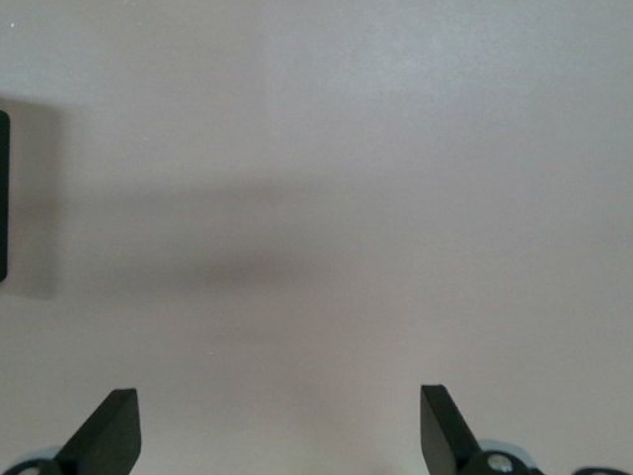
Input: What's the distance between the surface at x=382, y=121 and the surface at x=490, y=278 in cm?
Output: 23.9 cm
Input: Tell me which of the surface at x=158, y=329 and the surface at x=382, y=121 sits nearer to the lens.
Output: the surface at x=382, y=121
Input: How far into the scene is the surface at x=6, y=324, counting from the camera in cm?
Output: 65.2 cm
